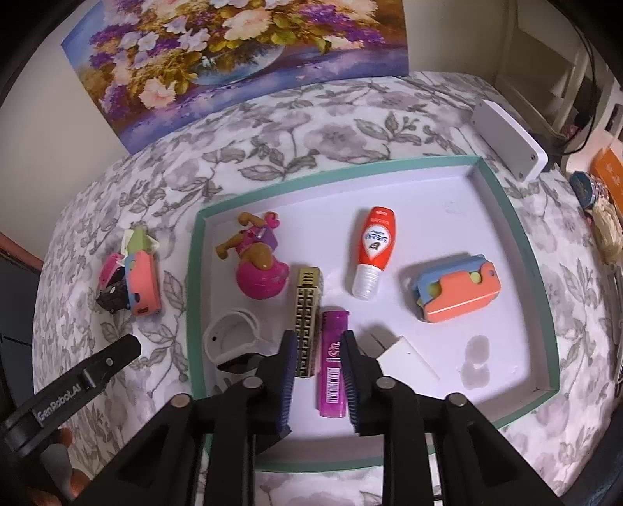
In the photo, is the white card at (x=405, y=357) further right or further left than the white cup at (x=233, y=338)?
a) right
b) left
a
In the frame, which way do you look from the red bottle at (x=373, y=249) to find the white cup at (x=233, y=338): down or up?
a) up
b) down
b
The gold lighter at (x=307, y=318) is fixed in place; which horizontal direction should the green-rimmed tray at (x=194, y=292) be shifted to reach it?
a) right
b) left
a
To reach the white cup at (x=233, y=338), does the purple lighter at (x=333, y=373) need to go left or right, judging by the image?
a) left
b) right
a
Horizontally in the photo, is the path from the red bottle at (x=373, y=249) to the green-rimmed tray at (x=194, y=292) to the right or to the left?
a) left
b) right
a
In the image, is the green-rimmed tray at (x=194, y=292) up or down from the purple lighter at (x=333, y=373)?
a) up
b) down
a
